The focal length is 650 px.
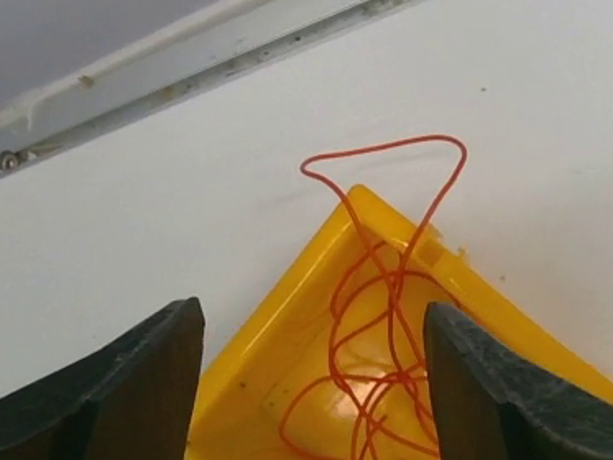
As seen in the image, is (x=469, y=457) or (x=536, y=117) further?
(x=536, y=117)

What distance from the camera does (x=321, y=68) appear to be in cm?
31.0

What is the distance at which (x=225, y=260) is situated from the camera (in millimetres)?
314

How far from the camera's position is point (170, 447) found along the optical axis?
0.12 meters

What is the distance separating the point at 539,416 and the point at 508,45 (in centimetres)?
23.9

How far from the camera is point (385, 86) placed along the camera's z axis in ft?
0.98

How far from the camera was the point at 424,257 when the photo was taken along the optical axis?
0.708 feet

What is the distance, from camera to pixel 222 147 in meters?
0.32

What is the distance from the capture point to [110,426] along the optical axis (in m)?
0.09

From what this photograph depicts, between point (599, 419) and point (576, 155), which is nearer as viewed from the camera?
point (599, 419)

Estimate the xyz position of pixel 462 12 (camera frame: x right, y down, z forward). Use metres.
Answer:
(0.071, -0.099, 0.291)

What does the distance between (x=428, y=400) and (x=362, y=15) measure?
18.5 cm

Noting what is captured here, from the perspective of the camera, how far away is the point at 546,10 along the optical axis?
279 millimetres

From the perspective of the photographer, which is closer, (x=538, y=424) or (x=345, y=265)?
(x=538, y=424)

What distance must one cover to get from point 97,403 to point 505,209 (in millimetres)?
223

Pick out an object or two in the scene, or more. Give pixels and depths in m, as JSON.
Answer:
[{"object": "yellow bin", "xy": [275, 316], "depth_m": 0.227}]

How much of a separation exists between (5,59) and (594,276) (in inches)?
11.96

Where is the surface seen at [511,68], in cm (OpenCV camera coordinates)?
(9.1, -7.2, 28.2)
